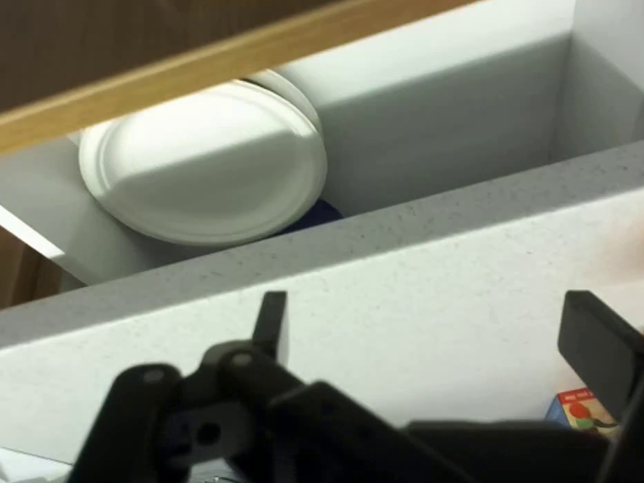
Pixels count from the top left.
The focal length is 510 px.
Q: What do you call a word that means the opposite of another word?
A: It's called an antonym.
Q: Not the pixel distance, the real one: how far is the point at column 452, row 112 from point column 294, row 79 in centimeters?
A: Just about 12.8cm.
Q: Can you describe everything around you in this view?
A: I'm looking down at a white, open drawer or bin with pale round plate-like items inside at its left end and something dark blue beneath them. A brown wooden surface with a lighter edge crosses the top left, and my black gripper is at the bottom. Near the gripper's right finger there's a small, colourful box with red, yellow and blue on it.
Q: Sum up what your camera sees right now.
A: A black gripper is in front of a white open drawer or bin holding some pale, round plate-like items, with a wooden surface above it.
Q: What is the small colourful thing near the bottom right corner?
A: A small printed box
